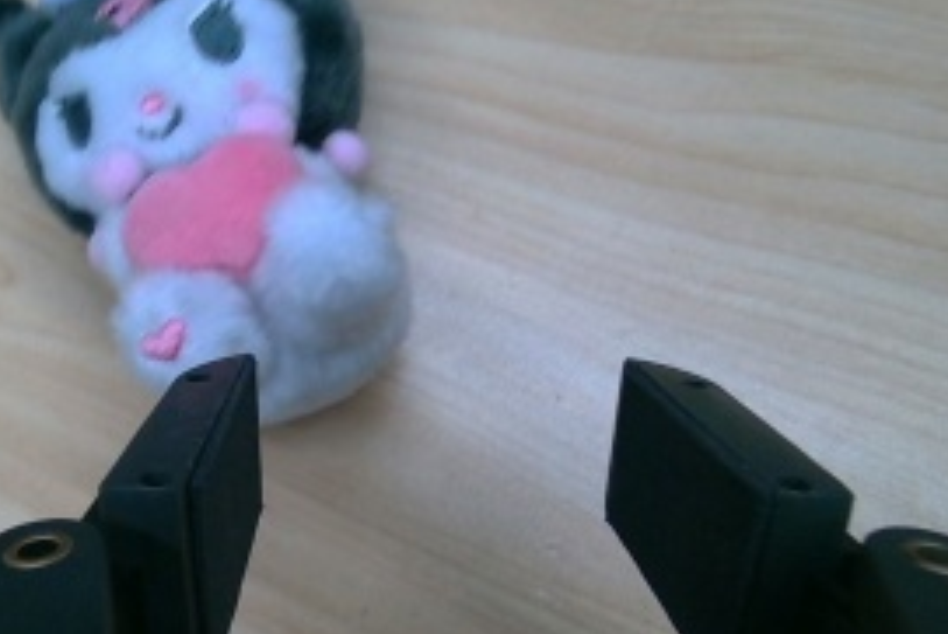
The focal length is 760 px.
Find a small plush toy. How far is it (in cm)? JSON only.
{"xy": [204, 194], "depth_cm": 12.1}
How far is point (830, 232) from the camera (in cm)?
17.3
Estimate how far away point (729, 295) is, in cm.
16.9
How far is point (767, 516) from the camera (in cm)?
7.2
